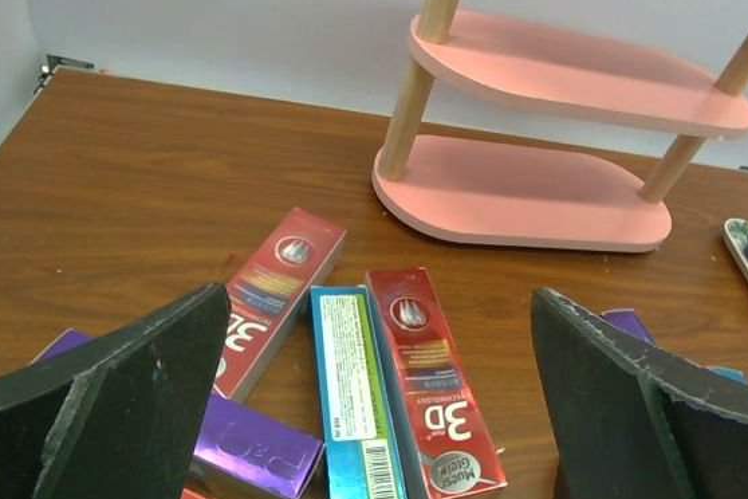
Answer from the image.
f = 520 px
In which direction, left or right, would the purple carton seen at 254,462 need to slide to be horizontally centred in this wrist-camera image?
right
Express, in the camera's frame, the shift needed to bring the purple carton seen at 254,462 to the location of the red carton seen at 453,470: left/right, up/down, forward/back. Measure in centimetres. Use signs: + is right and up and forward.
(12.2, -2.3, 3.7)
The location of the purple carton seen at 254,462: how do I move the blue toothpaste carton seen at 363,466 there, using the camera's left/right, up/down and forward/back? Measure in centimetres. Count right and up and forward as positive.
(-6.4, 1.4, -2.5)
